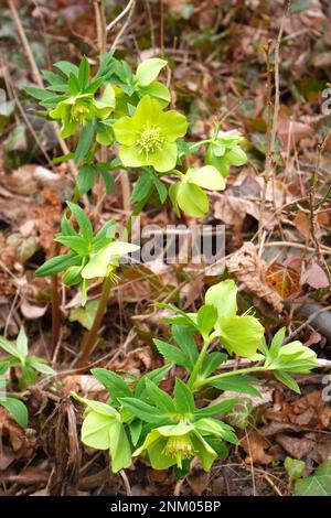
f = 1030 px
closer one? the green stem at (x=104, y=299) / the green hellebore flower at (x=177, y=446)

the green hellebore flower

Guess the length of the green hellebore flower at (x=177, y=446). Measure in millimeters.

50 mm

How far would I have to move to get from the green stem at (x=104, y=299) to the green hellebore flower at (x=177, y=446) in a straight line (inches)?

6.9 in

